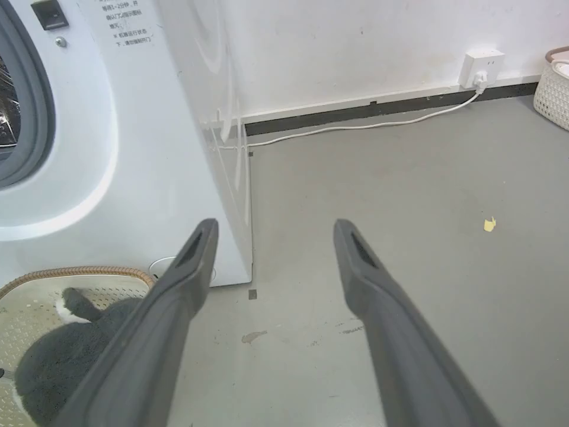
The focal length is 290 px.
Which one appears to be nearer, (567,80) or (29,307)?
(29,307)

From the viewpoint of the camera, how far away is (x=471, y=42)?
777 mm

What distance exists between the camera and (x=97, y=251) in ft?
1.396

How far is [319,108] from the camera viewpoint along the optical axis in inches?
33.84

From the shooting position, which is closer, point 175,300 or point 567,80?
point 175,300

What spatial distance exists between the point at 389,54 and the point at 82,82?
0.756 metres

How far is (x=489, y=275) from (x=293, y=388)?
0.405 metres

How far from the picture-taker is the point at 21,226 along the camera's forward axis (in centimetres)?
39.3

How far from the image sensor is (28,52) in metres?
0.243

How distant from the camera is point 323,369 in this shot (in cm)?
46.3

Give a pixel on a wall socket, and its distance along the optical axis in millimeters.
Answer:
(479, 69), 803 millimeters

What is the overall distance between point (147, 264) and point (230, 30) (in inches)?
23.33

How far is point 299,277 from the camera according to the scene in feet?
1.884

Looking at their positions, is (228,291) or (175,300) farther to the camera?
(228,291)

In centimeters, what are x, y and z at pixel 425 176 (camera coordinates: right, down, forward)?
(34.3, -9.1, 71.9)

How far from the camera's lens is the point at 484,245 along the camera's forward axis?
1.907 feet

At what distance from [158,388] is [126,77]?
0.903 ft

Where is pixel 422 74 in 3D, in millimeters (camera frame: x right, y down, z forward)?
(390, -393, 824)
